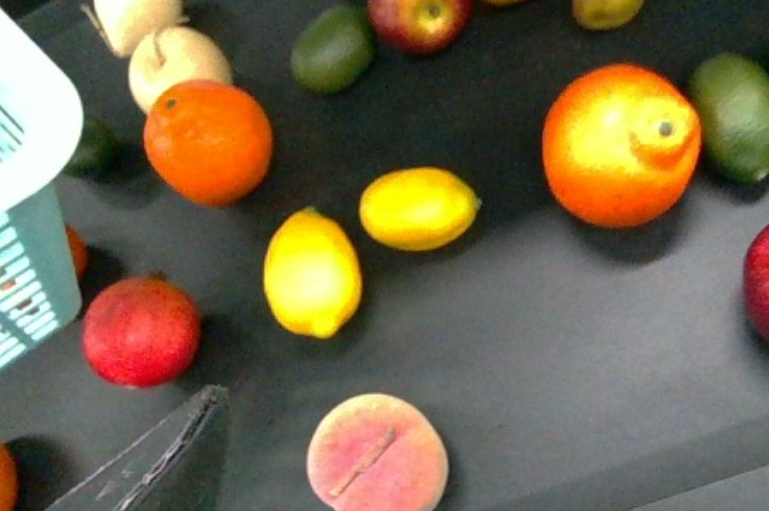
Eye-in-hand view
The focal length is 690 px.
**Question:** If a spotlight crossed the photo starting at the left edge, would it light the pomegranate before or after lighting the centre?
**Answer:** before

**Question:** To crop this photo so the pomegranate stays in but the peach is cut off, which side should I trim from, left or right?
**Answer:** right

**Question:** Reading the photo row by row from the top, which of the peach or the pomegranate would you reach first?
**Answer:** the pomegranate

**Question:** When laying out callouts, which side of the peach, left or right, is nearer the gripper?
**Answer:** right

